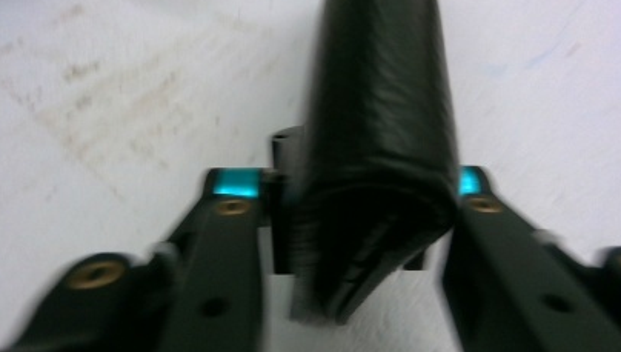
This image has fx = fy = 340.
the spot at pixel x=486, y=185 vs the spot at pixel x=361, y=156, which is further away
spot at pixel x=486, y=185
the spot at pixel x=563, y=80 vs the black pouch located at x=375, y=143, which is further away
spot at pixel x=563, y=80
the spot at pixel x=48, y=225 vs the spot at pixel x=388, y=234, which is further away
spot at pixel x=48, y=225
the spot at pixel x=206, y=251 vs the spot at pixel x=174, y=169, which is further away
spot at pixel x=174, y=169
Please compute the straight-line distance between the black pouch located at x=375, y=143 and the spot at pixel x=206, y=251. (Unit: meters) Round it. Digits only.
0.04
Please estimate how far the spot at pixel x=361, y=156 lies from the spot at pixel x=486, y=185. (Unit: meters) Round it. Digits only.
0.04
